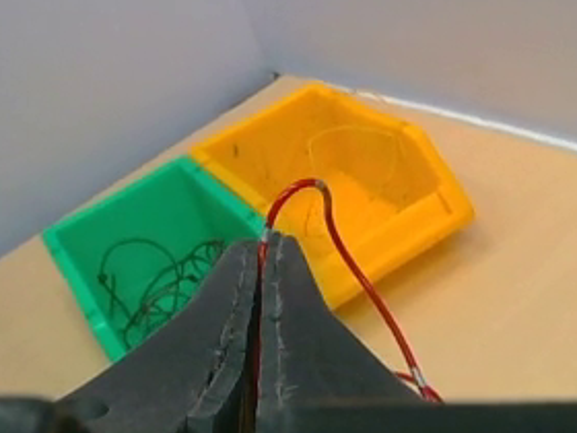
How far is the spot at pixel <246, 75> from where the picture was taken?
Looks like 89.7 cm.
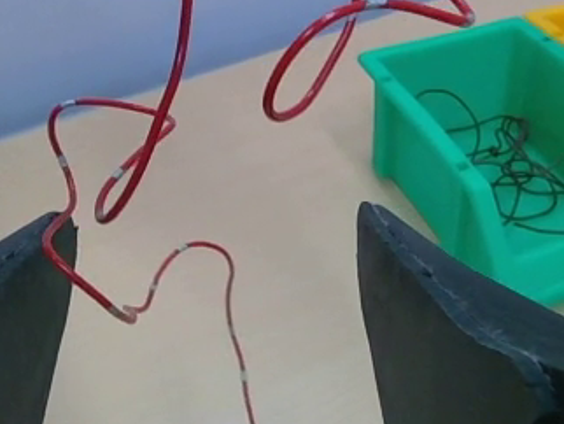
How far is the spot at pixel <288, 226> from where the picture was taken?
Looks like 44.3 cm.
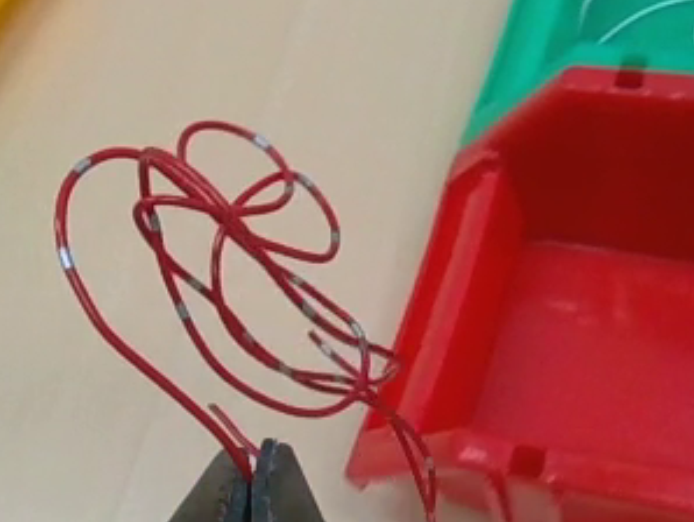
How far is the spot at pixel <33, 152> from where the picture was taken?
Looks like 41.5 cm.
